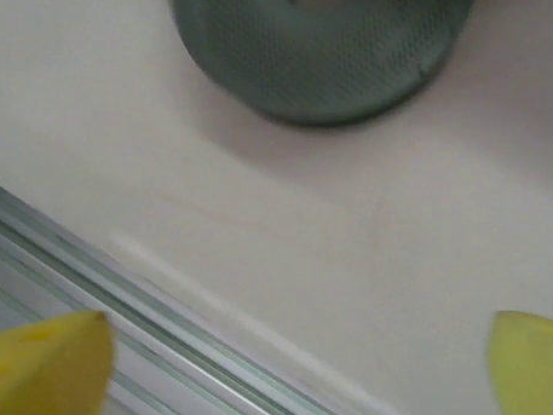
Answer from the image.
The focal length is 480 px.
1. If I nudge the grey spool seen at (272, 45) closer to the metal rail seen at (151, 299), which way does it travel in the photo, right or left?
left
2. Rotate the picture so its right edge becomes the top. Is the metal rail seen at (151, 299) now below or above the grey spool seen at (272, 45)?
below
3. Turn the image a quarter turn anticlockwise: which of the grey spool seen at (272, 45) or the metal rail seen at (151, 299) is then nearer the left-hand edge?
the grey spool
